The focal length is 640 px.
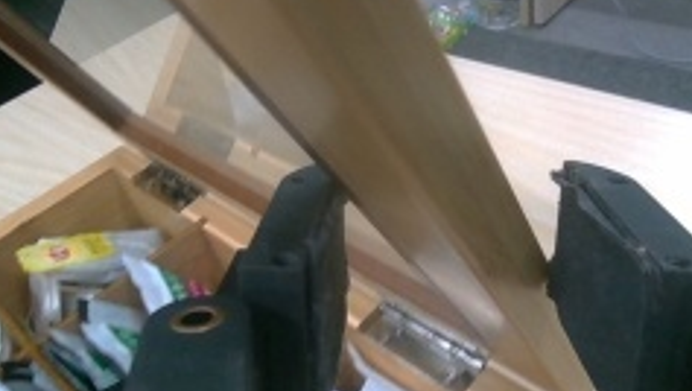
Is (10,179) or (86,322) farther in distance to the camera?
(10,179)

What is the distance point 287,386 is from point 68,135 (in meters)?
0.430

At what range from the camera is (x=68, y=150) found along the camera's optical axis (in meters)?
0.445

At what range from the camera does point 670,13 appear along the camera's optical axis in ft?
5.151

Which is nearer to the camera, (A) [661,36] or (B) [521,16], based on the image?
(A) [661,36]

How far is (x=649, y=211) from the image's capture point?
7.9cm

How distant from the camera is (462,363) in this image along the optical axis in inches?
6.91

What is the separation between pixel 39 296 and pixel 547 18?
161.6cm

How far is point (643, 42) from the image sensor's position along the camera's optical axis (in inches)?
58.65

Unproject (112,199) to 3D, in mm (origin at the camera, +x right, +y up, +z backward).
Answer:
(-102, -2, -287)

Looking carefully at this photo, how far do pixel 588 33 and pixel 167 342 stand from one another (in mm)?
1687

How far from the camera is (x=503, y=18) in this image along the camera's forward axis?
1701mm

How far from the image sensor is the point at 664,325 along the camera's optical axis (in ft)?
0.225

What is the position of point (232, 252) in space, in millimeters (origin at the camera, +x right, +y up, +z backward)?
(-40, -20, -233)

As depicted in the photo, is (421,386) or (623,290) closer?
(623,290)

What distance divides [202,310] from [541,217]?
26.3cm

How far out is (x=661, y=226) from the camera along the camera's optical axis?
75 mm

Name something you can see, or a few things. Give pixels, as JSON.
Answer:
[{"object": "raised lid", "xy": [360, 65]}]
